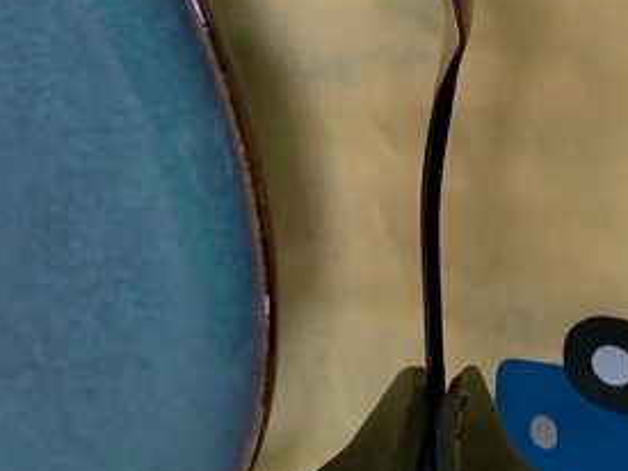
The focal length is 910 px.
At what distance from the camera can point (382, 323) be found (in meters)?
0.168

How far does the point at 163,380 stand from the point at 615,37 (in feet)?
0.328

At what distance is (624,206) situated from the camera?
13.9cm

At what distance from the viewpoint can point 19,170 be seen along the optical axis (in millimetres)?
182

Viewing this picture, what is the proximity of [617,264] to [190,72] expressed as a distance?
0.073 meters

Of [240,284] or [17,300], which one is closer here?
[240,284]

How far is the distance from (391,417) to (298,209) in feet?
0.192

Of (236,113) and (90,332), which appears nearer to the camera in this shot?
(236,113)

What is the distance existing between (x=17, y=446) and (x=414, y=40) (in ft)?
0.416

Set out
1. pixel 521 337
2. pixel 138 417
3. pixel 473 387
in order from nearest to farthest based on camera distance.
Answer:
pixel 473 387, pixel 521 337, pixel 138 417

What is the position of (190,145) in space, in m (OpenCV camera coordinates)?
(-0.018, -0.014, 0.146)

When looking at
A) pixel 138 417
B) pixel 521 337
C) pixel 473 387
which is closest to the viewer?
pixel 473 387

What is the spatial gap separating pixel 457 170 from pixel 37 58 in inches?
2.95

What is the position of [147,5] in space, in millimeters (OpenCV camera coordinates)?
(-24, -34, 140)

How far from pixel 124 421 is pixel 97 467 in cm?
1.5

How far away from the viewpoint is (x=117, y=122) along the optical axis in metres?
0.159

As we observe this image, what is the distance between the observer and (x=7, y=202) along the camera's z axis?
18.7cm

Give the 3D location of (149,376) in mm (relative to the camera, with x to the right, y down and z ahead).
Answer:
(-30, 26, 174)

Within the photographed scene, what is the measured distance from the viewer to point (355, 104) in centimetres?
15.5

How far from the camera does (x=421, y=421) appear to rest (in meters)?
0.117

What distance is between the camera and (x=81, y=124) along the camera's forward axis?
0.167 m

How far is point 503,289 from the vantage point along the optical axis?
154 mm
